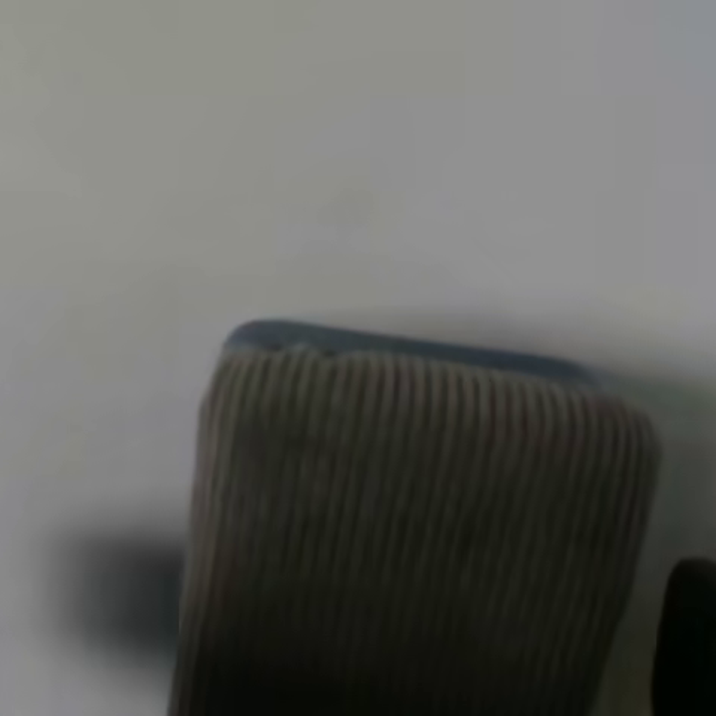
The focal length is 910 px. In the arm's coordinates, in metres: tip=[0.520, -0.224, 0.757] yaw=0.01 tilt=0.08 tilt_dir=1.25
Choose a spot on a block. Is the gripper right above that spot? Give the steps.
Block: at (416, 522)
Where the gripper would land: (296, 585)
Offset right in the image ≈ 0.014 m
Offset up in the image ≈ 0.014 m
Image right, in the arm's axes = (cos(yaw), sin(yaw)) = (cos(0.01), sin(0.01)) = (1.000, 0.010)
Image up, in the arm's axes = (-sin(yaw), cos(yaw)) = (-0.010, 1.000)
Move = offset right × image right + offset up × image up = 0.014 × (1.000, 0.010) + 0.014 × (-0.010, 1.000) = (0.014, 0.014) m
Goal = tip + move = (0.520, -0.224) + (0.014, 0.014) = (0.534, -0.210) m
Distance to move = √(0.014² + 0.014²) = 0.01980 m
Lined up (within 0.02 m)? 0.01980 < 0.02, so yes
